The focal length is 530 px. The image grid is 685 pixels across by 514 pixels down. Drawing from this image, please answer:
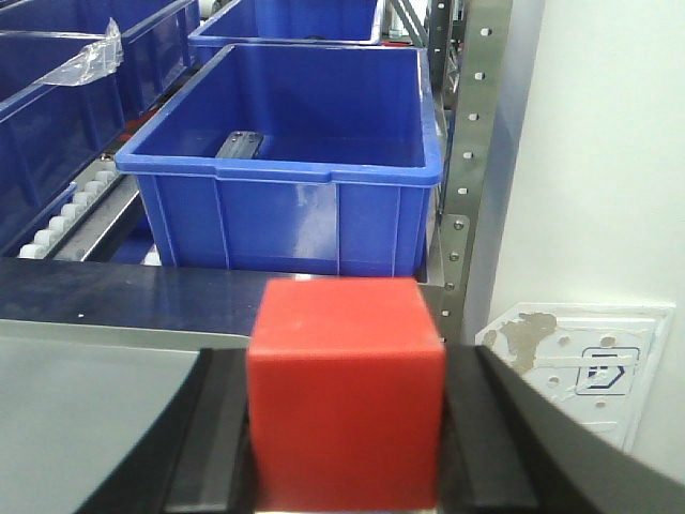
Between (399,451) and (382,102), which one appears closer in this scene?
(399,451)

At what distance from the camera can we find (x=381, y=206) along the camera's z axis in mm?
572

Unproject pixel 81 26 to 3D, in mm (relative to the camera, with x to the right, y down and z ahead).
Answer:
(-680, -564, 1414)

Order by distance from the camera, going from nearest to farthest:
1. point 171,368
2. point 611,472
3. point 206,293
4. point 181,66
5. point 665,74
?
point 611,472 < point 171,368 < point 206,293 < point 665,74 < point 181,66

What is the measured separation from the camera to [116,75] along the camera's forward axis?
0.977 meters

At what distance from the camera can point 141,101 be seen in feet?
3.614

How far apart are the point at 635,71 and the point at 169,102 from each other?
608 mm

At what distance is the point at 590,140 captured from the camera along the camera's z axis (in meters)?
0.745

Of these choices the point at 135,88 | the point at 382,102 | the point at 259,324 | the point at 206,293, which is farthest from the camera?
the point at 135,88

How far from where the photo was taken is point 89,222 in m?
0.734

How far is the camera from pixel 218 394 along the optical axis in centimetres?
9.4

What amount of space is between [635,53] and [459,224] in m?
0.309

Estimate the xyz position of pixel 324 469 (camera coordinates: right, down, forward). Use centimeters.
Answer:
(-0.3, 4.0, 9.4)

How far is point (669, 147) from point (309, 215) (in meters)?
0.516

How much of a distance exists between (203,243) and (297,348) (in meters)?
0.567

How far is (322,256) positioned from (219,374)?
20.67 inches

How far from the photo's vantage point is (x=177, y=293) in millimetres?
587

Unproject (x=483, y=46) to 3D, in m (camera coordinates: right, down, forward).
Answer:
(0.167, -0.228, 0.630)

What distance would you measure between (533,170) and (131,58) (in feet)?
2.503

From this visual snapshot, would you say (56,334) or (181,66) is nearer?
(56,334)

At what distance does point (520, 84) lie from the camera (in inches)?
29.71

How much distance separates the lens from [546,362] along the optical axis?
2.915ft

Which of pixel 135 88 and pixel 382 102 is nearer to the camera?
pixel 382 102
